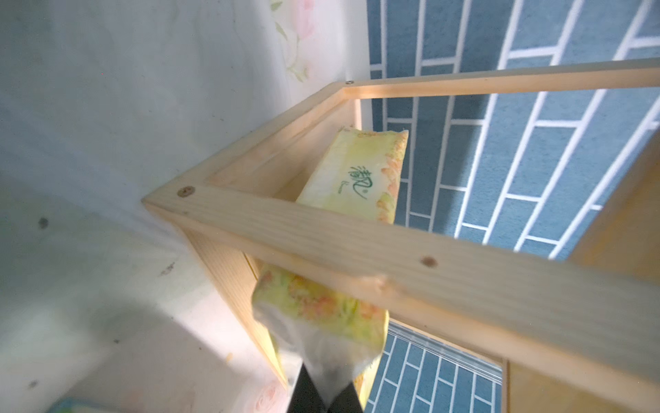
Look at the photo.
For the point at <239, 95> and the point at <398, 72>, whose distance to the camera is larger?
The point at <398, 72> is further away.
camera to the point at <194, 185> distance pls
Close to 10.0 cm.
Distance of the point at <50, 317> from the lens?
Around 8.3 cm.
